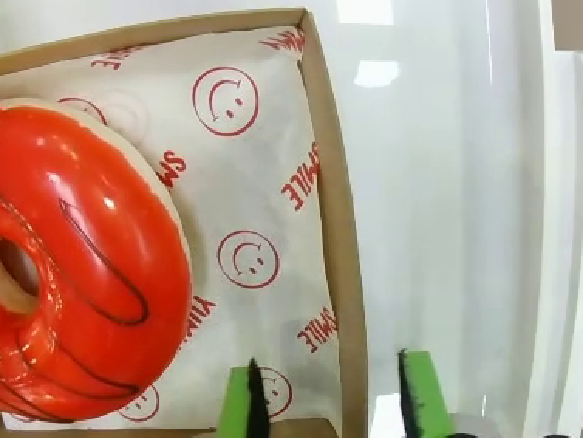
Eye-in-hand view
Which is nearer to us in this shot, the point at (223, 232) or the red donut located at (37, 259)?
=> red donut located at (37, 259)
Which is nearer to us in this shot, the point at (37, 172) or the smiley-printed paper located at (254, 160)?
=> point at (37, 172)
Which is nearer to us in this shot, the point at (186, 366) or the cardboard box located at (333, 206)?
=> cardboard box located at (333, 206)
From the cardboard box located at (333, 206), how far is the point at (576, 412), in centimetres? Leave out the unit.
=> 9.3
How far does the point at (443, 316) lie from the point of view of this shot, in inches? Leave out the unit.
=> 6.1
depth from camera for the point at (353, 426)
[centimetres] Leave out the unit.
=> 14.8
